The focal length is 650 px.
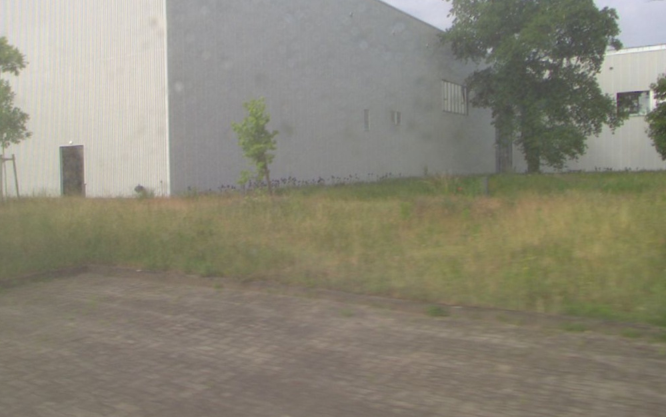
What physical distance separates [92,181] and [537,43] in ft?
130

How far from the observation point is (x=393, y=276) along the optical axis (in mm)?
8108

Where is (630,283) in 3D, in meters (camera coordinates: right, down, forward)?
(3.29, 0.80, 8.02)

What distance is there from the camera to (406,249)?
10.7m

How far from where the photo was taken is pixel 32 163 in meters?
36.4

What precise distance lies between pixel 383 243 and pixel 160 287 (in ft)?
11.6

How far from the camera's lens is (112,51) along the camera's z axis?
32.9 meters

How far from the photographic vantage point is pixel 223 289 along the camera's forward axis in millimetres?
7822

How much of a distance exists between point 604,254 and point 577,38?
56610 millimetres

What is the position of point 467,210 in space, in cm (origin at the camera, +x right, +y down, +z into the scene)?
(266, 3, 1391)

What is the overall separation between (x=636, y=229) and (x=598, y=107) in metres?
54.2

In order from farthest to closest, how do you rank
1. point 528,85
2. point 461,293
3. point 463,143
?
point 463,143 > point 528,85 > point 461,293

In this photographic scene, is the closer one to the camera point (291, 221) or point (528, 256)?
point (528, 256)

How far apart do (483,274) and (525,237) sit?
3.08 m

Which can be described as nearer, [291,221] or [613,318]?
[613,318]

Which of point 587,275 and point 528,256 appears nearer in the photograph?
point 587,275

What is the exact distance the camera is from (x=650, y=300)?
23.4 ft

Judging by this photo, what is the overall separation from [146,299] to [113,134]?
2787cm

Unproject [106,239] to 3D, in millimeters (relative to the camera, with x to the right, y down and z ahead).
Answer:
(-3566, 472, 9941)

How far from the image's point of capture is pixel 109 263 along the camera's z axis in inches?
358

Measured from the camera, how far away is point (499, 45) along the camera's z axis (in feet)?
205

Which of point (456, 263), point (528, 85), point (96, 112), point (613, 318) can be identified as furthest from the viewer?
point (528, 85)

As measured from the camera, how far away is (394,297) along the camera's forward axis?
7117mm
